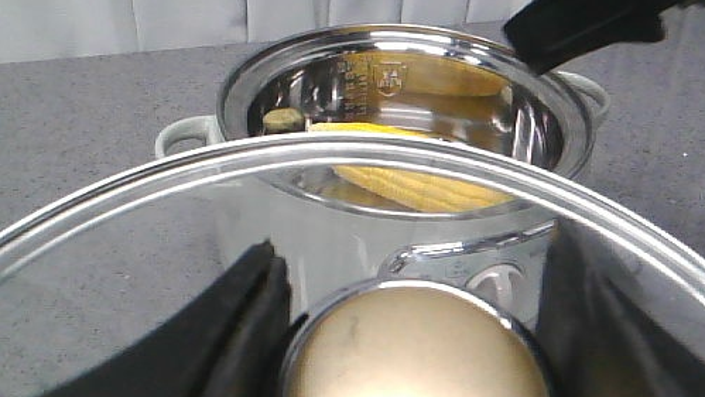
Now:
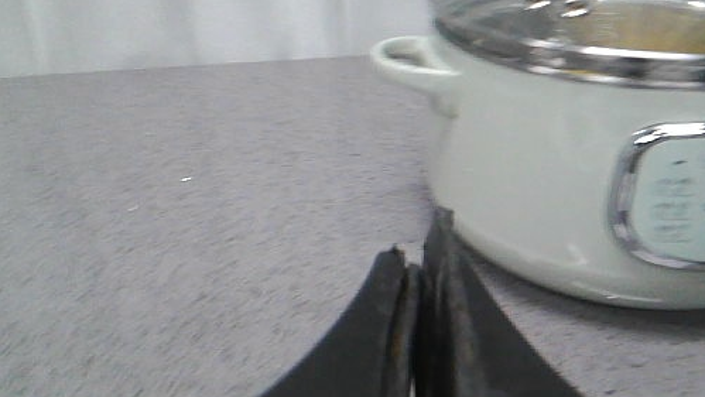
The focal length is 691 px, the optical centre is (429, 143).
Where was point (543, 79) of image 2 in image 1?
[317, 206]
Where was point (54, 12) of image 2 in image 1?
out of view
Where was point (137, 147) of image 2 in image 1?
out of view
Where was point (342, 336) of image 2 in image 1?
on the gripper
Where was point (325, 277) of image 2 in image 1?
hidden
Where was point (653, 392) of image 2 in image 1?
out of view
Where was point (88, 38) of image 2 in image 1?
out of view
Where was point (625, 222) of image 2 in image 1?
hidden
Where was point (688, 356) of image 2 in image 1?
out of view
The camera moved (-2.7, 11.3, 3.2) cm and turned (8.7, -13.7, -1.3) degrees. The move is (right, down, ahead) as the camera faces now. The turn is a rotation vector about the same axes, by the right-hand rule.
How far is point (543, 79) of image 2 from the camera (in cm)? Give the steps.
Match in image 1: (317, 206)
Lens distortion: small
With the camera's turn undone = (317, 206) rotated by (-8.7, 13.7, 1.3) degrees = (480, 313)
Shift in y = 313 - 79 = 234 px
Pixels from centre = 313 - 143 = 170 px
Depth = (focal length * move down - pixels from centre * move ahead) / shift = (691 * 11.3 - 170 * 3.2) / 234 = (7808.3 - 544) / 234 = 7264.3 / 234 = 31.0 cm
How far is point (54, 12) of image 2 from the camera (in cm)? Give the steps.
Match in image 1: out of view, so can't triangulate
Depth by eye ≈ 70.1 cm
